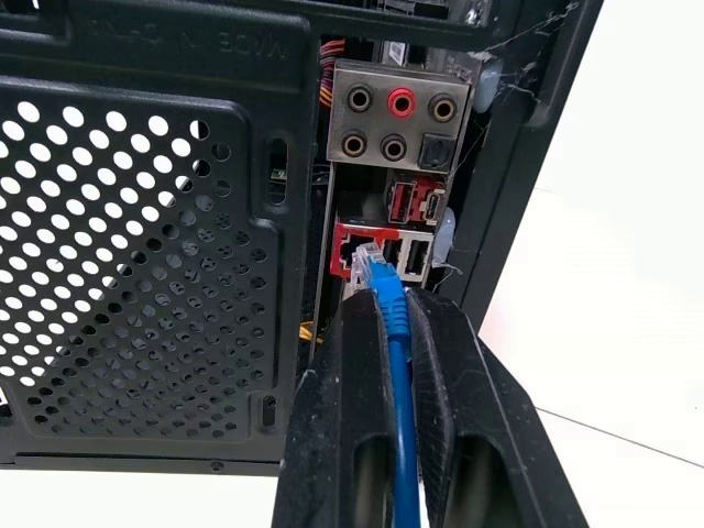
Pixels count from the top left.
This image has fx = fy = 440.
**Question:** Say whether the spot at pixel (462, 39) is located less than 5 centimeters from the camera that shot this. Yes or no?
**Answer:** No.

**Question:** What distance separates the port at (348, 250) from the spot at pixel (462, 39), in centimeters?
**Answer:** Straight line: 6.9 centimeters.

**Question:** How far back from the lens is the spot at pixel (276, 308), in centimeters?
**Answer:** It's roughly 15.7 centimeters from the lens.

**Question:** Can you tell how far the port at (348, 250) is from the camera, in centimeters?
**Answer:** Somewhere near 14.3 centimeters.

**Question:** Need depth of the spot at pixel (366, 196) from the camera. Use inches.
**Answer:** About 5.8 inches.

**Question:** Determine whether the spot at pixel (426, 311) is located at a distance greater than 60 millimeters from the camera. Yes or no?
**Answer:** Yes.

